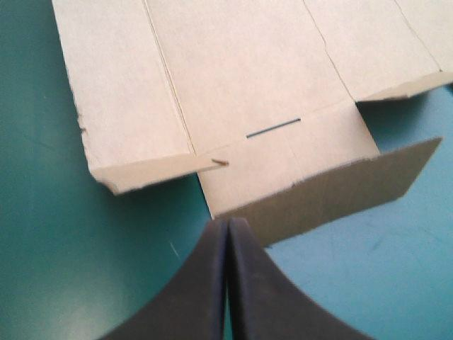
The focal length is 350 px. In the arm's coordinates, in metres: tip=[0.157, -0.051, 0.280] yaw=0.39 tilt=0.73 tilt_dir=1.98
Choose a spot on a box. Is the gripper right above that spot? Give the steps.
Box: at (236, 92)
Going straight down, the gripper lands at: (230, 270)
Gap right in the picture ≈ 0.012 m
Gap up in the picture ≈ 0.176 m
Picture right, in the arm's axes = (cos(yaw), sin(yaw)) = (cos(0.39), sin(0.39)) = (0.925, 0.380)
Picture up, in the arm's axes = (-sin(yaw), cos(yaw)) = (-0.380, 0.925)
Move = gap right · picture right + gap up · picture up = 0.012 · (0.925, 0.380) + 0.176 · (-0.380, 0.925) = (-0.056, 0.167) m
New position = tip + move = (0.157, -0.051) + (-0.056, 0.167) = (0.101, 0.116) m
Length of the move = √((-0.056)² + 0.167²) = 0.176 m
Lined up (within 0.02 m)? 0.176 ≥ 0.02, so no
